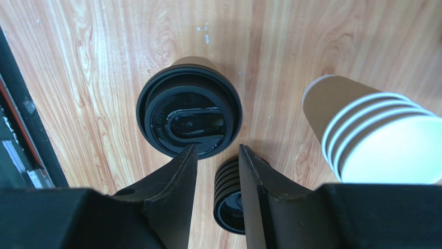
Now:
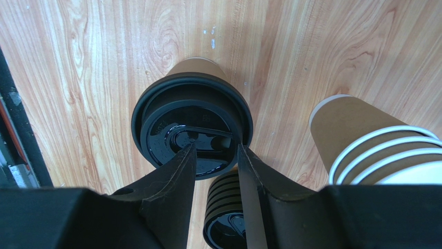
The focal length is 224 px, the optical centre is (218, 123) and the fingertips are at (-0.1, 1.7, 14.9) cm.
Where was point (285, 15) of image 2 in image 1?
[269, 6]
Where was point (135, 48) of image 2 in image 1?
[136, 50]
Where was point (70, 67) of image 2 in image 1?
[79, 73]
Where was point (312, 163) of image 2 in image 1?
[308, 142]
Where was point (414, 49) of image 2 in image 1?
[389, 28]
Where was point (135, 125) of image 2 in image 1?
[139, 117]
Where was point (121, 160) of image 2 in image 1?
[131, 156]
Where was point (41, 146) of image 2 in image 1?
[57, 150]
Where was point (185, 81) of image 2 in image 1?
[178, 71]
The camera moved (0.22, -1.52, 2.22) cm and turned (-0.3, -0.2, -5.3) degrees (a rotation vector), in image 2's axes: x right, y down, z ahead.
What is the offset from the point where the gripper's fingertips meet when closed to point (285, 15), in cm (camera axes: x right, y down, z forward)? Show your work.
Match in image 1: (269, 6)
Lens distortion: small
With the camera's turn undone = (269, 6) rotated by (0.3, 0.2, 5.3) degrees = (281, 10)
Disparity in y = 10 - 15 = -5 px, too small to triangulate
Depth ≈ 20.7 cm
Right of the camera ≈ 6.3 cm
Down from the camera ≈ -10.1 cm
From the fingertips = (right, down, depth) - fingertips = (6.3, -10.1, 20.7) - (-0.1, 1.7, 14.9) = (6.4, -11.8, 5.8) cm
If I closed now, would that point be between the fingertips? no
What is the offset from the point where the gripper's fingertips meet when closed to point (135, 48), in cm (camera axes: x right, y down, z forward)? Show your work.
Match in image 1: (136, 50)
Lens distortion: small
With the camera's turn undone = (136, 50) rotated by (0.3, 0.2, 5.3) degrees = (144, 42)
Disparity in x = 144 - 135 = 9 px, too small to triangulate
Depth ≈ 22.3 cm
Right of the camera = (x - centre x) × depth / focal length = (135 - 218) × 22.3 / 224 = -8.3 cm
Down from the camera = (y - centre y) × depth / focal length = (48 - 123) × 22.3 / 224 = -7.5 cm
From the fingertips = (right, down, depth) - fingertips = (-8.3, -7.5, 22.3) - (-0.1, 1.7, 14.9) = (-8.2, -9.2, 7.4) cm
If I closed now, would that point be between the fingertips? no
